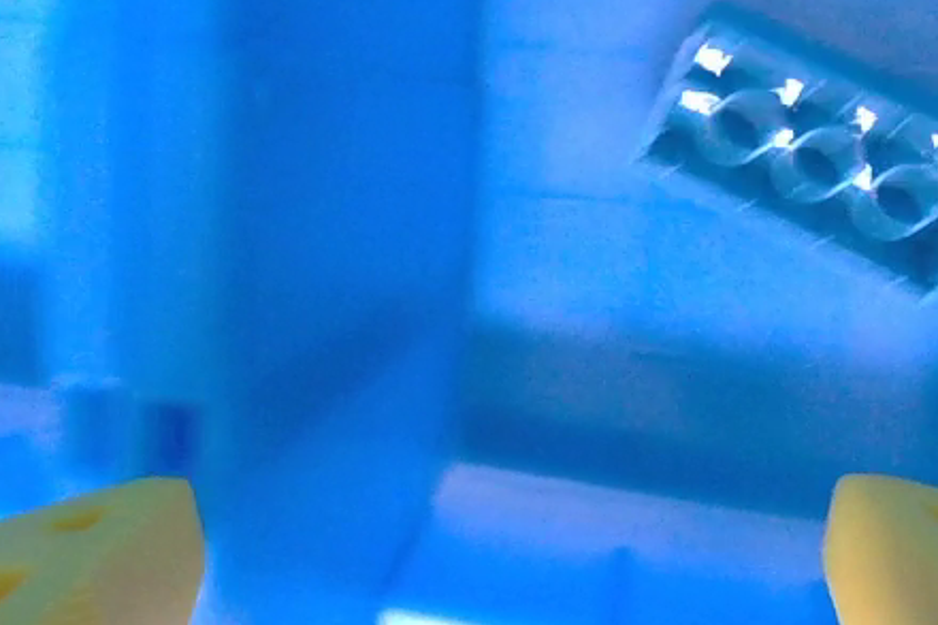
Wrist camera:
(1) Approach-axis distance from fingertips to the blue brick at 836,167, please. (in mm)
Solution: 87 mm
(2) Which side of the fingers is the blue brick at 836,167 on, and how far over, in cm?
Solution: 6.7 cm right
